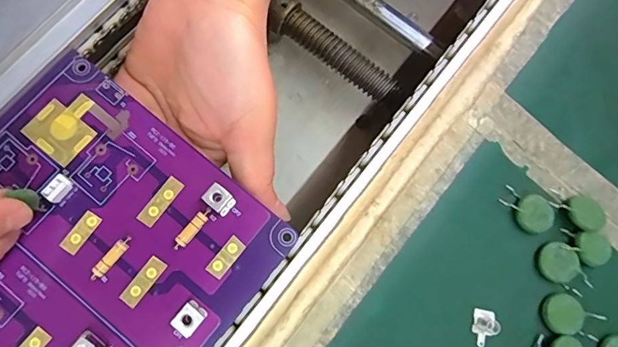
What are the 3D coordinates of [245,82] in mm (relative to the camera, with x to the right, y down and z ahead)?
(-28, -40, 185)

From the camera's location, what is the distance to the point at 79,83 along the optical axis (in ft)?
0.66

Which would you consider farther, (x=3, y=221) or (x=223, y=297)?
(x=223, y=297)

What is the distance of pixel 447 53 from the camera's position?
0.752 feet

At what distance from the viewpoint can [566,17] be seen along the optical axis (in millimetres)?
225

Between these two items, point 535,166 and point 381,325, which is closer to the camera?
point 381,325

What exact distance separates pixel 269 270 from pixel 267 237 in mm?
15

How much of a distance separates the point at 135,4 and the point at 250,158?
0.10 m

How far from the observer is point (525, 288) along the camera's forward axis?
19.3 centimetres

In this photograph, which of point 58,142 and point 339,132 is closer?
point 58,142

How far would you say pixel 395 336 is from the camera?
0.18 m

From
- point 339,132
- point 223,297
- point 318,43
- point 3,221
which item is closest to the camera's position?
point 3,221

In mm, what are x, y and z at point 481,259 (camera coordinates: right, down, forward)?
(75, 38, 193)

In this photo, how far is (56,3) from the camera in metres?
0.20

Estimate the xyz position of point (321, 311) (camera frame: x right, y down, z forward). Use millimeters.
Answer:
(5, 57, 176)

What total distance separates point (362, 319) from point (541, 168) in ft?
0.36

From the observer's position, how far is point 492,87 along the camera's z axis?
208 mm

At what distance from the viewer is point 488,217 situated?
19.6 cm

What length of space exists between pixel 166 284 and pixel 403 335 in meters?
0.10

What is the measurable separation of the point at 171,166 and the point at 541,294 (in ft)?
0.57

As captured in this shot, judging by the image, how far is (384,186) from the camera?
19.4cm

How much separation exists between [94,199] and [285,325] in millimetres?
103

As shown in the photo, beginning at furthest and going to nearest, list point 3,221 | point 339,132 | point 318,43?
1. point 339,132
2. point 318,43
3. point 3,221
